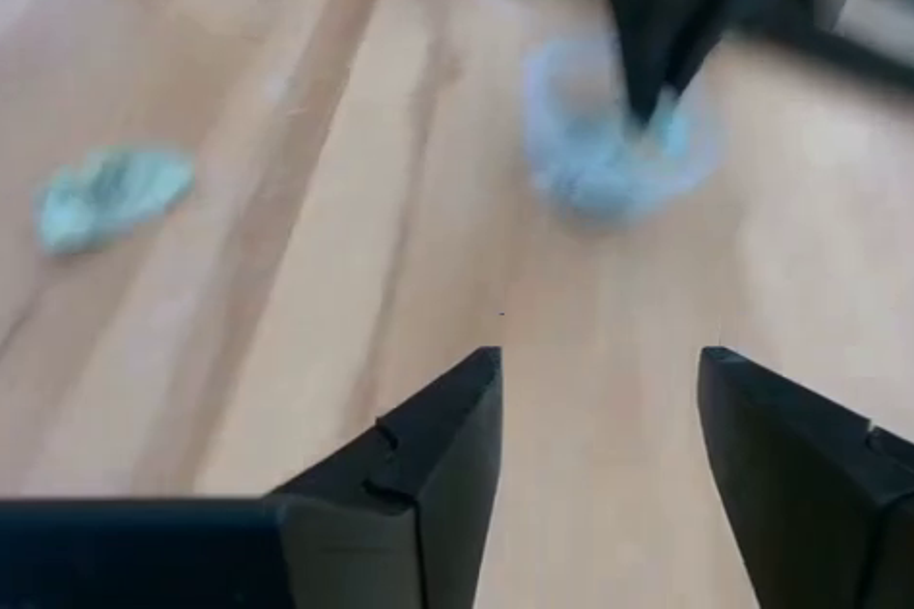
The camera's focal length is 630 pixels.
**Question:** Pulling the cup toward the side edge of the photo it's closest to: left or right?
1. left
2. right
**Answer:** 2

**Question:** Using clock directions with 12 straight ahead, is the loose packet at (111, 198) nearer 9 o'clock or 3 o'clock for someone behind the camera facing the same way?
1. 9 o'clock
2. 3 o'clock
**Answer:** 1

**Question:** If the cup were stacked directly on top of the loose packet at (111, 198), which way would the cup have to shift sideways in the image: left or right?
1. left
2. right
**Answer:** 1

